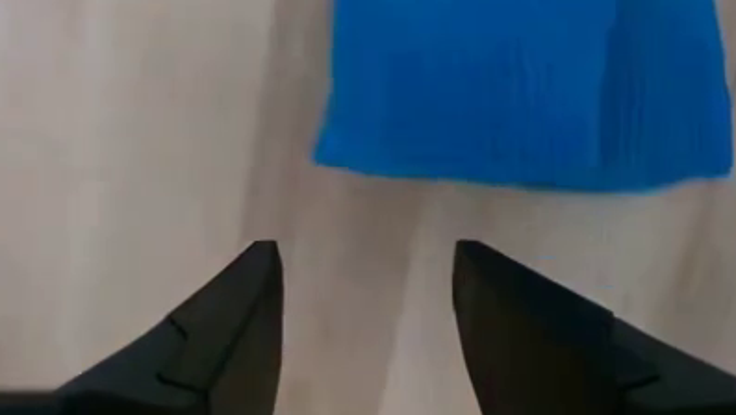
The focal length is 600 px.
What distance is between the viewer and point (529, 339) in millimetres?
81

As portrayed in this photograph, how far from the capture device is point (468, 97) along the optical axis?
0.102m

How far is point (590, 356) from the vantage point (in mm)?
68

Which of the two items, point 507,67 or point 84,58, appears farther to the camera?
point 84,58

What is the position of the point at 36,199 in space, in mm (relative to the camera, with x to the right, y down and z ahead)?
(-91, -2, 157)

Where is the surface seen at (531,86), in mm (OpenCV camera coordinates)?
(27, -21, 103)

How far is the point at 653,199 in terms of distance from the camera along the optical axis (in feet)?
0.460

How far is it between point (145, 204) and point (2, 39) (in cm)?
6.0

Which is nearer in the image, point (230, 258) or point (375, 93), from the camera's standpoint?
point (375, 93)

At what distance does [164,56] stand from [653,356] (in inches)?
5.01

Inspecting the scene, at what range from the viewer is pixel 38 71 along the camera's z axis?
15.2cm

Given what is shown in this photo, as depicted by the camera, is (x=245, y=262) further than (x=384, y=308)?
No

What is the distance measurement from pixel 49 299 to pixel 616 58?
152 millimetres

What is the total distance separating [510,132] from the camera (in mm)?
104

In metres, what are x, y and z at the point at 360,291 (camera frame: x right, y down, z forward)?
(-0.002, 0.021, 0.150)

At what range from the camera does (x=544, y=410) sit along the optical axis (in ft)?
0.257

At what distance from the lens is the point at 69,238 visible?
15.7 centimetres

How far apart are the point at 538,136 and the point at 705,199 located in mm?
58

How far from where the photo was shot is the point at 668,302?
0.470 feet

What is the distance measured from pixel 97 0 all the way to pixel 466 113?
0.105 metres

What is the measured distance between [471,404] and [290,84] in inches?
3.53
